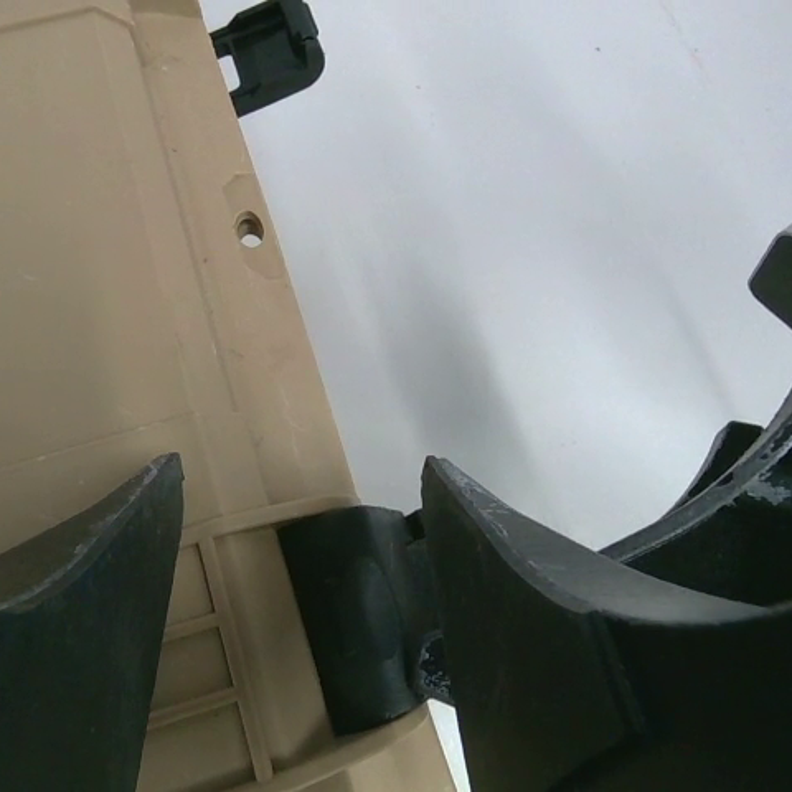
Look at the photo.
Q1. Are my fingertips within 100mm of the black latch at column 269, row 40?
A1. No.

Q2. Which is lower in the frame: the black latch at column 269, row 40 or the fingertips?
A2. The fingertips.

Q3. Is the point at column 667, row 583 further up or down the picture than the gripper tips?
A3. Down.

